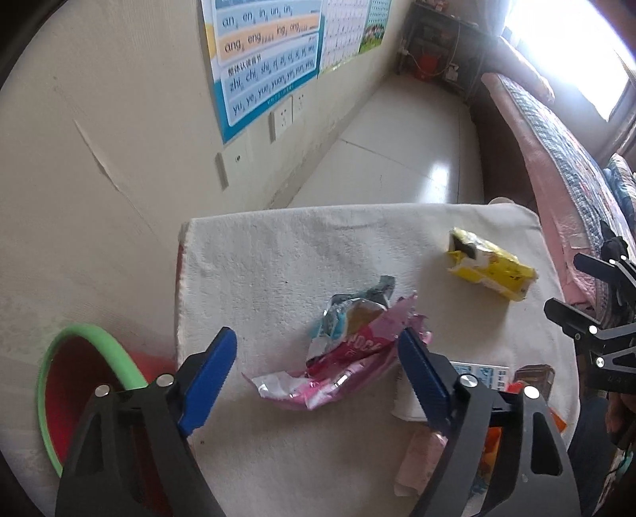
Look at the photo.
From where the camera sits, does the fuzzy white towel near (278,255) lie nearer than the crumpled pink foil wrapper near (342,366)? no
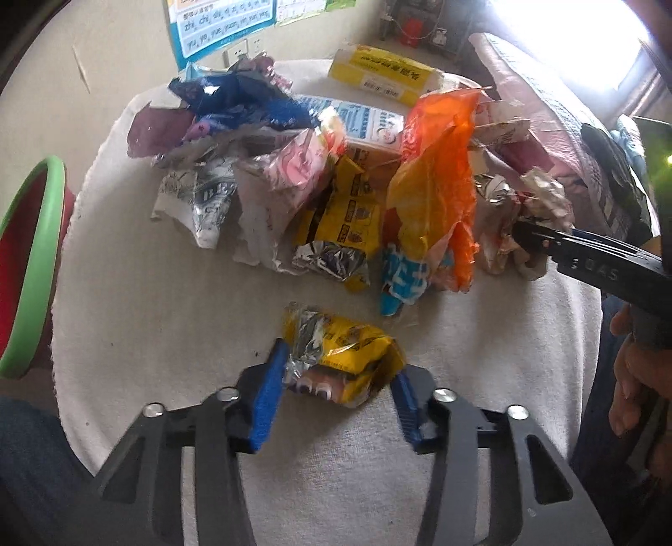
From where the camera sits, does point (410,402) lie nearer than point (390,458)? yes
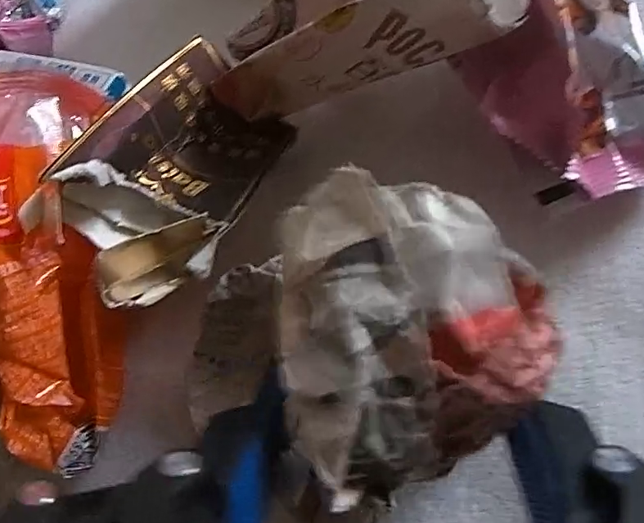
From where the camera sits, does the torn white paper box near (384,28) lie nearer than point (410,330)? no
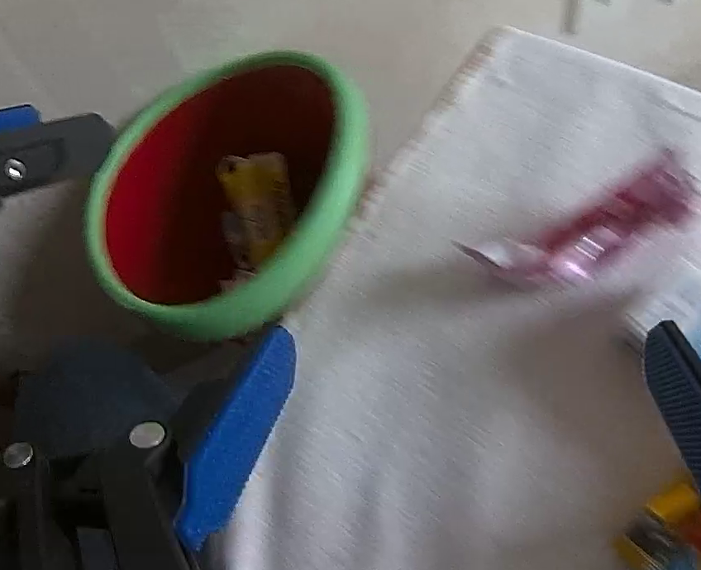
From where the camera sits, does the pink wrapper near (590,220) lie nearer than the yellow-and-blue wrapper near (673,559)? no
